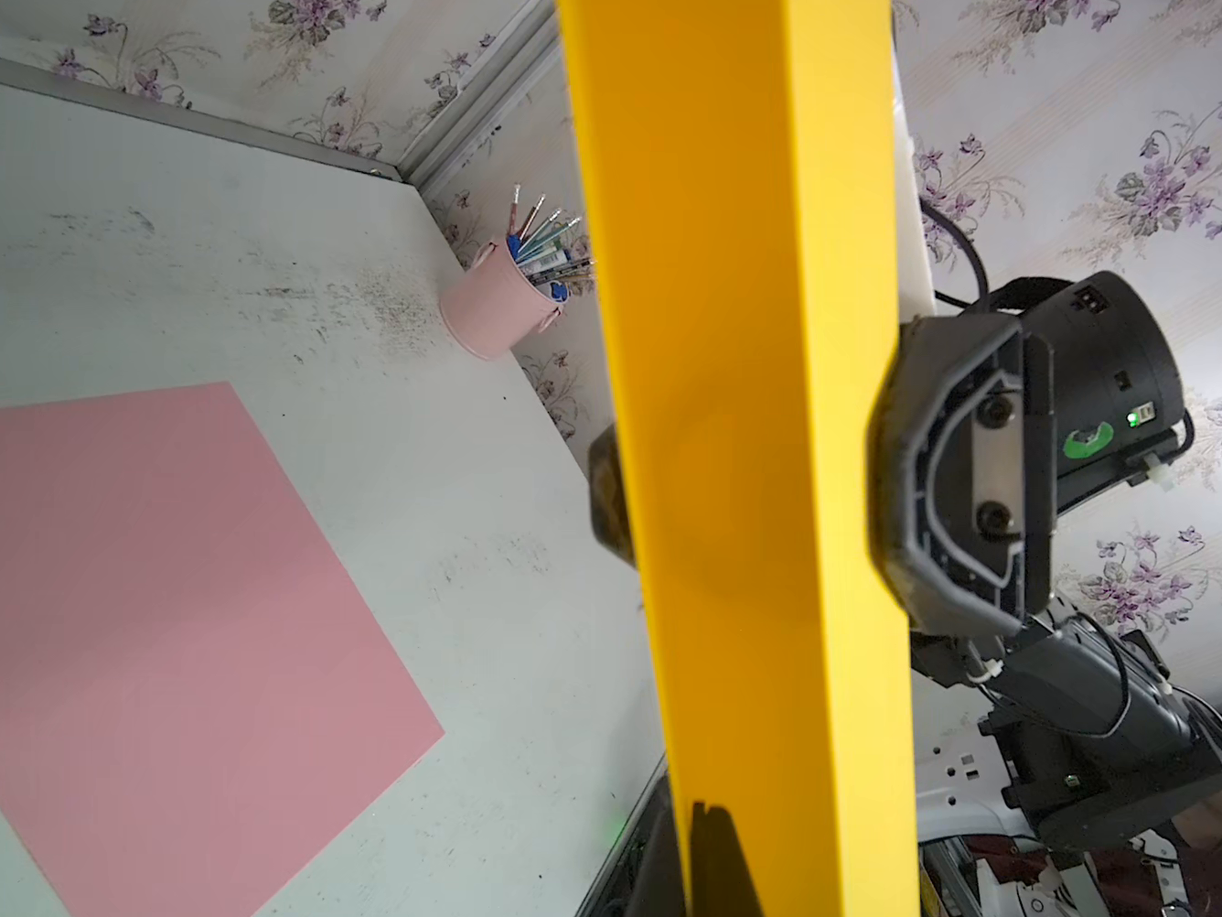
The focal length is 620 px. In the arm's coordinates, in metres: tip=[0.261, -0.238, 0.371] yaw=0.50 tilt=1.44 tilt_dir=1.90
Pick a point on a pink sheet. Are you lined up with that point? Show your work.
Pink sheet: pixel (95, 573)
Going straight down, the gripper lands at: (698, 835)
Gap right in the image ≈ -0.087 m
Gap up in the image ≈ 0.198 m
Image right, in the arm's axes = (cos(yaw), sin(yaw)) = (cos(0.50), sin(0.50)) = (0.878, 0.479)
Image up, in the arm's axes = (-sin(yaw), cos(yaw)) = (-0.479, 0.878)
Move = gap right × image right + gap up × image up = -0.087 × (0.878, 0.479) + 0.198 × (-0.479, 0.878) = (-0.171, 0.132) m
New position = tip + move = (0.261, -0.238) + (-0.171, 0.132) = (0.090, -0.106) m
Length of the move = √((-0.171)² + 0.132²) = 0.216 m
Lined up (within 0.02 m)? 0.216 ≥ 0.02, so no
